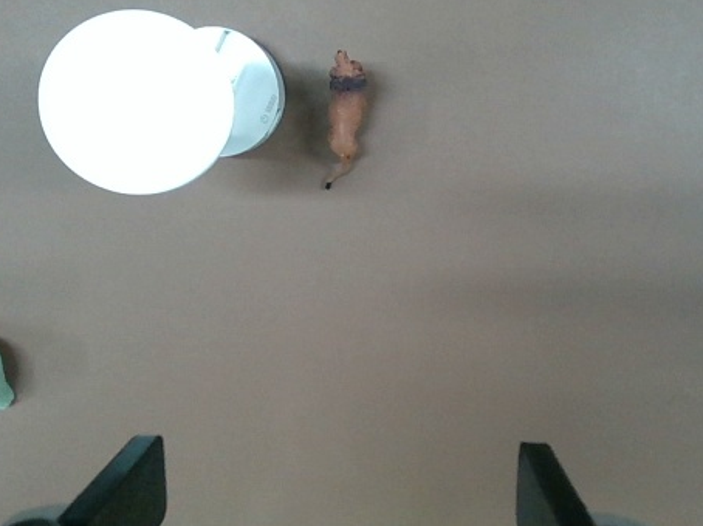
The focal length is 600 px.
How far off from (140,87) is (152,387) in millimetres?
388

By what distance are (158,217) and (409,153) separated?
263mm

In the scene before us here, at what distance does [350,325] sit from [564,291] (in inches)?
8.98

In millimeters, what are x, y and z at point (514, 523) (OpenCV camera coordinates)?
(189, 301, 688)

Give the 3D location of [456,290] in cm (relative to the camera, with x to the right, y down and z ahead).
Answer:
(11.0, 2.8, 62.6)

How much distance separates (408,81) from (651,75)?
239mm

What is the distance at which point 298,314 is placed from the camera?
25.12 inches

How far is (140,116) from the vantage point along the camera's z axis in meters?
0.37

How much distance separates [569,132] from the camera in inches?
23.01

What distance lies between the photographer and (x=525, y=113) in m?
0.58

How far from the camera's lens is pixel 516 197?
1.973 ft

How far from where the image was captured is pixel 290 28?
571mm

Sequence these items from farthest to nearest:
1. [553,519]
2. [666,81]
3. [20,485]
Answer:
[20,485], [666,81], [553,519]

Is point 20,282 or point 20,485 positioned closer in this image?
point 20,282

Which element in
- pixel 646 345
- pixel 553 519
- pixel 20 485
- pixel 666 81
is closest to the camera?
pixel 553 519

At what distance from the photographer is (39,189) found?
0.62 metres

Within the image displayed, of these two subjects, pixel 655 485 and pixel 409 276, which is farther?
pixel 655 485

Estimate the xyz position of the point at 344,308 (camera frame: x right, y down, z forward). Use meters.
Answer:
(-0.007, 0.048, 0.635)

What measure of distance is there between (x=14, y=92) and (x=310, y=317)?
367 millimetres

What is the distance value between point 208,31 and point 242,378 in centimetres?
35.3

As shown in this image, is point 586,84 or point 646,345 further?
point 646,345

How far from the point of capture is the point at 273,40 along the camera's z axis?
1.885 feet

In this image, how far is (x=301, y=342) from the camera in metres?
0.65
